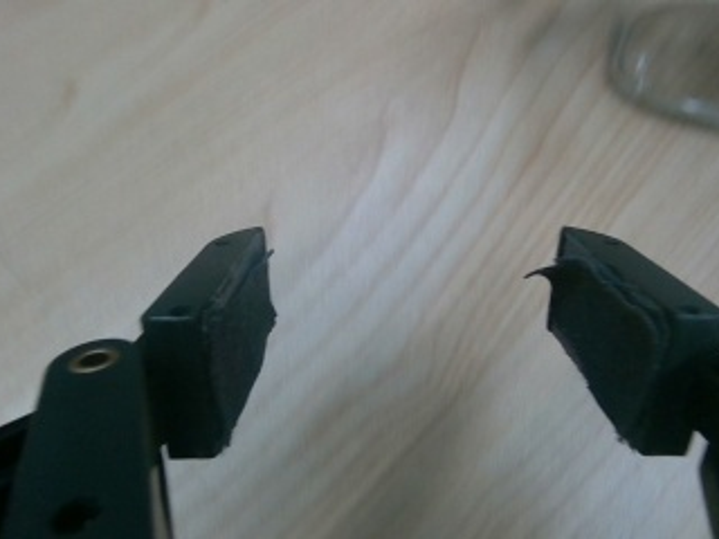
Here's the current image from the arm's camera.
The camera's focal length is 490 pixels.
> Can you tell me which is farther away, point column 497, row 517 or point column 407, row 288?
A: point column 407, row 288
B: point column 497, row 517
A: point column 407, row 288
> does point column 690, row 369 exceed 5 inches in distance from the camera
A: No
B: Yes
A: No
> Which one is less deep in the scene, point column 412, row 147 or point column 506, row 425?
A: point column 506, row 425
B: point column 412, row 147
A: point column 506, row 425
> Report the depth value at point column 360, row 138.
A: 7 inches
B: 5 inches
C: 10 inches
A: 7 inches
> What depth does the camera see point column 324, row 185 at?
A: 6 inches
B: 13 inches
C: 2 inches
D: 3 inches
A: 6 inches
